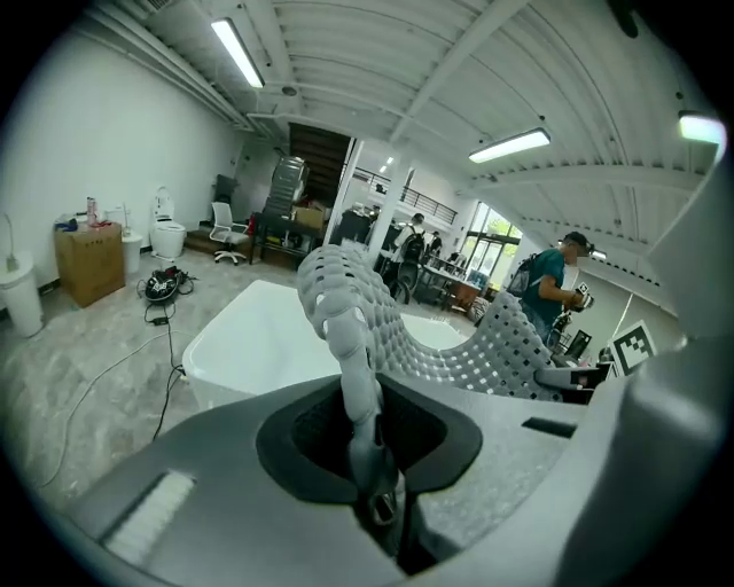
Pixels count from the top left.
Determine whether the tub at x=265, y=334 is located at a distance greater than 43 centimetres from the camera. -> yes
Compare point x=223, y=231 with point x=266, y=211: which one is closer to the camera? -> point x=223, y=231
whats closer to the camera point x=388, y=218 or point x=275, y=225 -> point x=275, y=225
